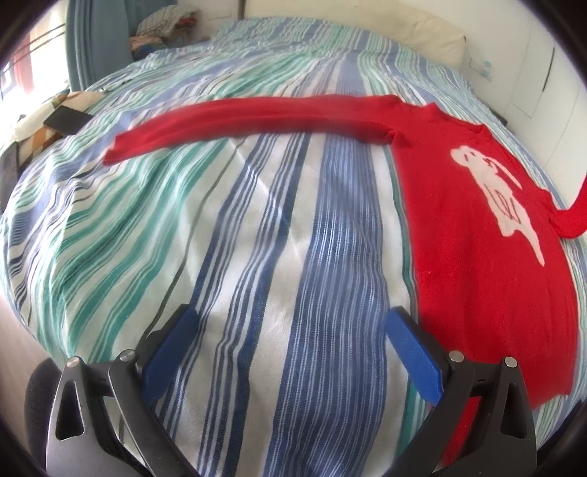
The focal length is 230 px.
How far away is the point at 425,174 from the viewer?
0.608 feet

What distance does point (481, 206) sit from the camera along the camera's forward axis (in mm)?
165

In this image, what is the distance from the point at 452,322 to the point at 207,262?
5.81 inches

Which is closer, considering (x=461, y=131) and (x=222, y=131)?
(x=222, y=131)

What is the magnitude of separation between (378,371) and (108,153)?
1.013 ft

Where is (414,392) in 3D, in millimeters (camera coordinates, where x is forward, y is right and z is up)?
(84, 64, -76)

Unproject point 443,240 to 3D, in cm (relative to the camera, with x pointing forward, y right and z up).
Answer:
(13.8, 11.2, 0.2)

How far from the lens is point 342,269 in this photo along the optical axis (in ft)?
0.41

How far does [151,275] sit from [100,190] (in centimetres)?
11.5

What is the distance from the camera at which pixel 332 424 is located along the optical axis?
7.6cm

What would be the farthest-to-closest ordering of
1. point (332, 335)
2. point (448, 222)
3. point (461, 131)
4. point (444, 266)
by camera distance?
1. point (461, 131)
2. point (448, 222)
3. point (444, 266)
4. point (332, 335)

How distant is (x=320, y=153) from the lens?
18.9cm

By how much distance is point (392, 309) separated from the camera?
10.3 centimetres

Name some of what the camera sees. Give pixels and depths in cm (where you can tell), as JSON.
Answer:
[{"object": "blue curtain", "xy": [95, 40]}, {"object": "striped bedspread", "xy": [256, 238], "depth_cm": 13.0}, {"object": "red sweater", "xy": [477, 227], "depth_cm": 14.7}, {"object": "dark phone", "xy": [65, 119]}]

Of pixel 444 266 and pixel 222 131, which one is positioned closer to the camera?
pixel 444 266

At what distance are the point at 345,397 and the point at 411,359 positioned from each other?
0.04 meters

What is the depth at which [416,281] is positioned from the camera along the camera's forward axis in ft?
0.40

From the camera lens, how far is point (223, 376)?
0.09m
